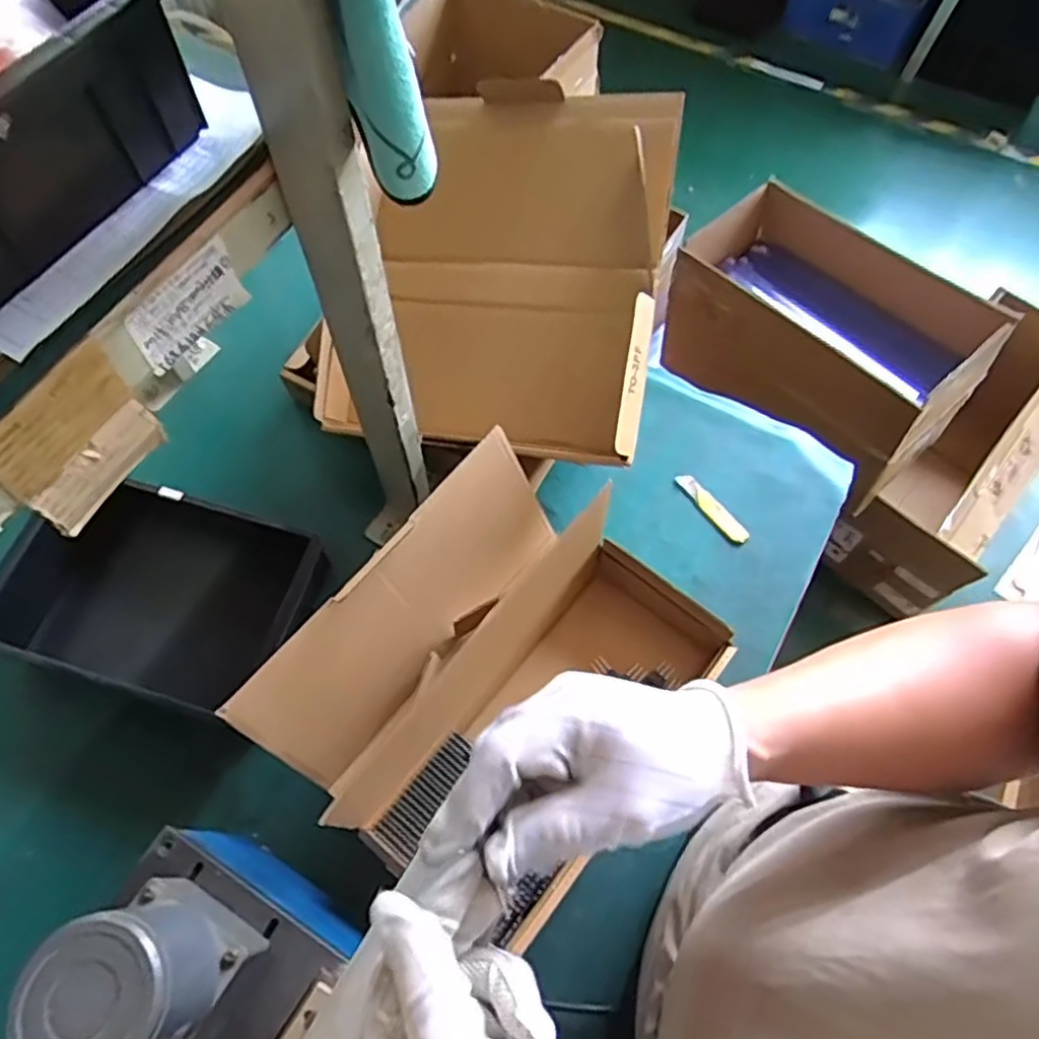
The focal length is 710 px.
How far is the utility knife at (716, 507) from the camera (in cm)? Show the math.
Edges: (679, 475), (745, 543)
Real size across the view ≈ 11.0 cm
Apparent size = √((745 − 679)² + (543 − 475)²) = 95 px
Distance from the camera = focal length × real size ÷ apparent size = 710 × 11.0 ÷ 95 = 82.2 cm
